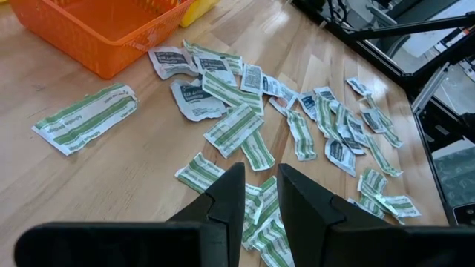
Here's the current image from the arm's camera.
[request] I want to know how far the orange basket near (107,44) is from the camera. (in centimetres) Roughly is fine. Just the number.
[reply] 19
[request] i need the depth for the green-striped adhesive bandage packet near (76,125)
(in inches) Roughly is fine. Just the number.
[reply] 8
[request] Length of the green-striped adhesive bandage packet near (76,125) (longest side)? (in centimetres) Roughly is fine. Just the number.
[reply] 8
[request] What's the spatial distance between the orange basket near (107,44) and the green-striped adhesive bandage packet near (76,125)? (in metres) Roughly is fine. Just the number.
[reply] 0.07
